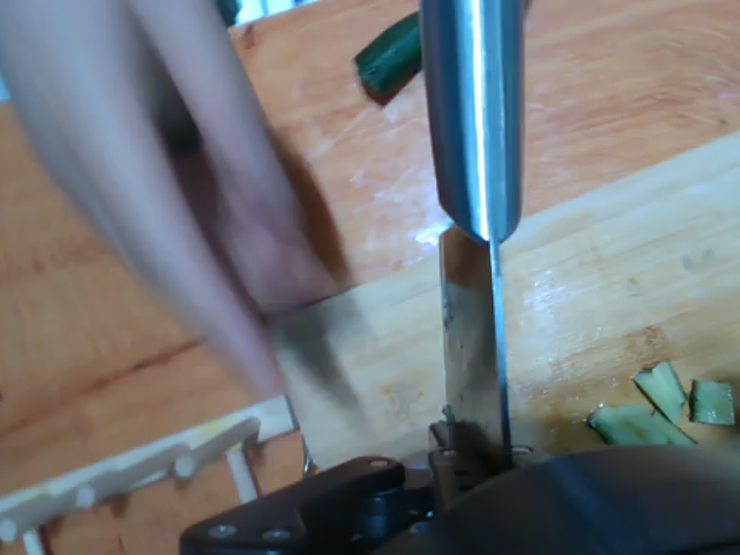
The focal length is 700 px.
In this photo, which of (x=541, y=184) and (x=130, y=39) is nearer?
(x=130, y=39)

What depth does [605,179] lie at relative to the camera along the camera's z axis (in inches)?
13.88

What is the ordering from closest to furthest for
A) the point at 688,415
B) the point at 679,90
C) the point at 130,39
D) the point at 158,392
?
the point at 130,39 < the point at 688,415 < the point at 679,90 < the point at 158,392

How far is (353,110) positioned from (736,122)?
0.634 feet

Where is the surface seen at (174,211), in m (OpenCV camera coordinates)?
(-0.059, -0.020, 0.208)

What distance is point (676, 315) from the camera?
0.339m

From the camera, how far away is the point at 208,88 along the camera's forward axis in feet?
0.676

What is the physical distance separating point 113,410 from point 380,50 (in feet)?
0.836

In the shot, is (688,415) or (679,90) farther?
(679,90)

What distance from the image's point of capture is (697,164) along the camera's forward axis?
0.341 m

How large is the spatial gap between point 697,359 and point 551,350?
0.217 feet

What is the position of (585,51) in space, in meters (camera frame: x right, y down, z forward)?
(0.111, -0.117, 0.369)

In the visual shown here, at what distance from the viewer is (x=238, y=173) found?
22.0cm

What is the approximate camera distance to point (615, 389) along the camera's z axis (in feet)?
1.124

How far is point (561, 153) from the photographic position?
369mm

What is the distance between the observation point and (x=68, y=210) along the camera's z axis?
41.6 cm

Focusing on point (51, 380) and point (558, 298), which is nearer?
point (558, 298)

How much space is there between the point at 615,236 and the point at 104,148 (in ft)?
0.805

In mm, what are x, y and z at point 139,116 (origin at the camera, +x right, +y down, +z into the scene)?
(-67, -47, 202)

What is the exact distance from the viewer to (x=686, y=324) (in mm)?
339

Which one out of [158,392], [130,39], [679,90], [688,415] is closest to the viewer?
[130,39]

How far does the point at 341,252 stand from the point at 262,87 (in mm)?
106

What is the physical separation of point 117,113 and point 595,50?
26.3cm
